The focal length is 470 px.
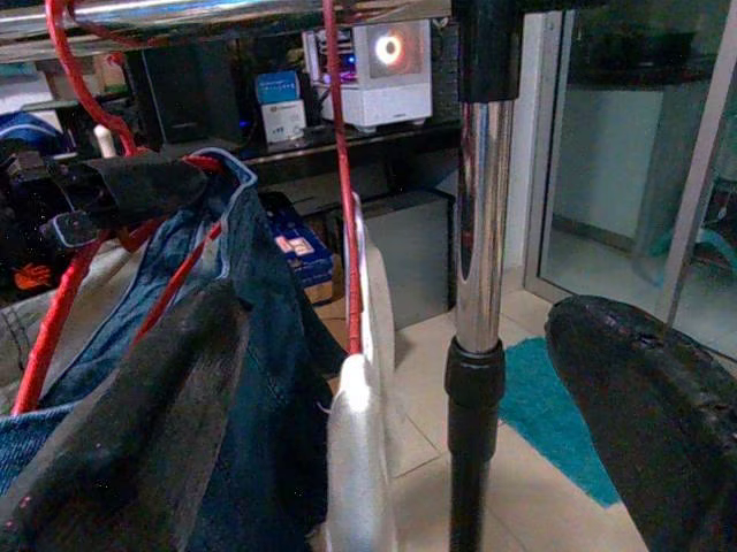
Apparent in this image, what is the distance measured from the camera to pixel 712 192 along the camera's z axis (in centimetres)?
109.7

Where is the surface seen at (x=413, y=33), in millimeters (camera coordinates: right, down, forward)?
(102, -538, 1057)

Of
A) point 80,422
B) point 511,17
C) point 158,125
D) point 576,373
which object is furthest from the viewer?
point 158,125

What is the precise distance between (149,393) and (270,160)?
1.008 metres

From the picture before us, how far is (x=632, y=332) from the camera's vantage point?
0.075 metres

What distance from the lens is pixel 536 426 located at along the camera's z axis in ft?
3.516

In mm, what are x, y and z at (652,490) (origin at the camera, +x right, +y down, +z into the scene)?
(44, 34, 72)

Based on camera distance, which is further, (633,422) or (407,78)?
(407,78)

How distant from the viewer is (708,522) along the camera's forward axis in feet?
0.203

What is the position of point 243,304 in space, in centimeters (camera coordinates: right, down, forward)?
(-2.7, 0.7, 10.2)

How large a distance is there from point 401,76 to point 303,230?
1.413 feet

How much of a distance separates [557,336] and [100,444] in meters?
0.084

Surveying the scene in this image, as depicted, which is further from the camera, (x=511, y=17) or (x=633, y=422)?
(x=511, y=17)

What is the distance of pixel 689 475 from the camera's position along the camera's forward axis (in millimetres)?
63

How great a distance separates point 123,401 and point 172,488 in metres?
0.015

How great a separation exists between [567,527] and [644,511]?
1.001m

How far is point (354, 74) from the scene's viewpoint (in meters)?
1.120

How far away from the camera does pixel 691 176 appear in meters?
1.054

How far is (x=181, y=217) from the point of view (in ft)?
1.095

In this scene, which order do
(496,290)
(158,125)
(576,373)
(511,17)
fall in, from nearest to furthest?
(576,373) → (511,17) → (496,290) → (158,125)

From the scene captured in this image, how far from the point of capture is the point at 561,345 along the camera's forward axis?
9.7 cm

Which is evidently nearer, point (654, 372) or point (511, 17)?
point (654, 372)

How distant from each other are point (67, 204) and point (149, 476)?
0.699 feet
